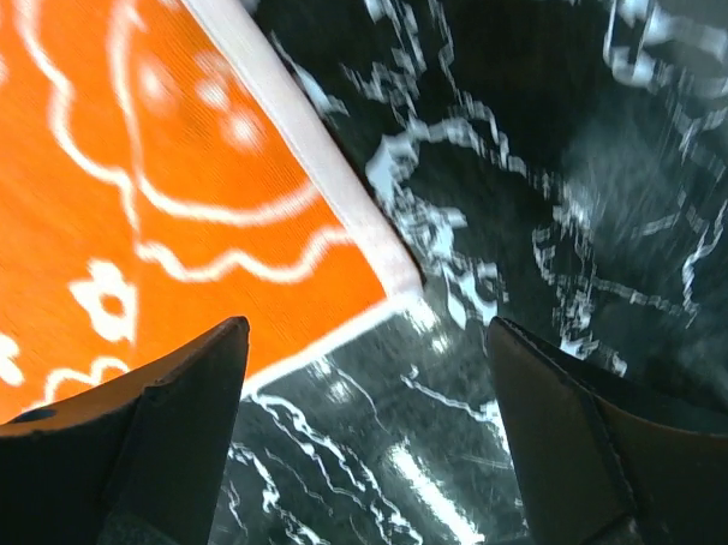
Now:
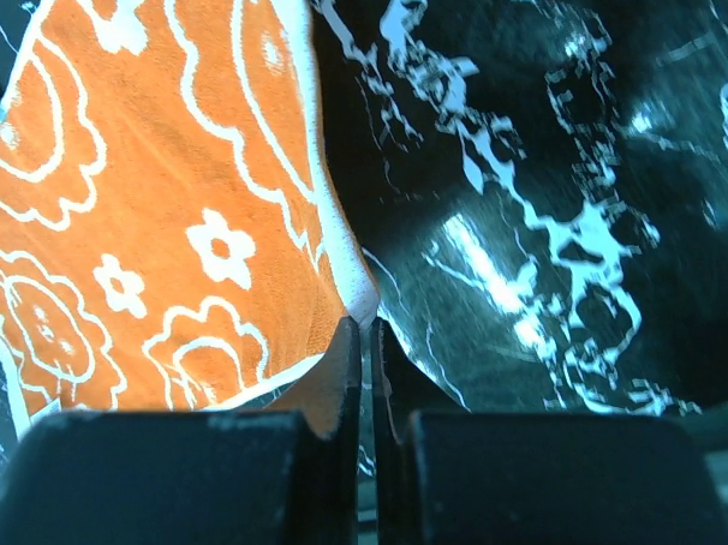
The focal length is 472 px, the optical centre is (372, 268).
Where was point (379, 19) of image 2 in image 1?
[364, 164]
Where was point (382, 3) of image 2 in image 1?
[368, 149]
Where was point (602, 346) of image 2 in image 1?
hidden
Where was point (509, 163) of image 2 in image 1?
[493, 304]
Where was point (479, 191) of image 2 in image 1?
[462, 326]
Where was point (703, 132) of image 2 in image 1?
[669, 290]
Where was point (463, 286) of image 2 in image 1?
[441, 405]
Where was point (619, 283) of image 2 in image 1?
hidden
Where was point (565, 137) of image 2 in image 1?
[546, 287]
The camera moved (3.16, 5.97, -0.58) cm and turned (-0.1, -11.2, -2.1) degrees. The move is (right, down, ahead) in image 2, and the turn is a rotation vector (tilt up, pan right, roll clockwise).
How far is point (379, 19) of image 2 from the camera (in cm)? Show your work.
Match in image 1: (364, 164)
Lens distortion: small
Without the rotation = (364, 164) rotated by (0.1, 11.2, 2.1) degrees = (461, 163)
Shift in y = 163 − 19 = 144 px
Pixels from centre = 163 − 268 = -105 px
Depth = (focal length × move down − pixels from centre × move ahead) ÷ shift = (472 × 5.97 − (-105) × (-0.58)) ÷ 144 = (2817.84 − 60.9) ÷ 144 = 2756.94 ÷ 144 = 19.1 cm
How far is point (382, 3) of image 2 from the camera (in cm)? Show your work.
Match in image 1: (368, 149)
Lens distortion: small
Without the rotation = (368, 149) rotated by (0.1, 11.2, 2.1) degrees = (466, 148)
Shift in y = 148 − 3 = 145 px
Pixels from centre = 148 − 268 = -120 px
Depth = (focal length × move down − pixels from centre × move ahead) ÷ shift = (472 × 5.97 − (-120) × (-0.58)) ÷ 145 = (2817.84 − 69.6) ÷ 145 = 2748.24 ÷ 145 = 19.0 cm
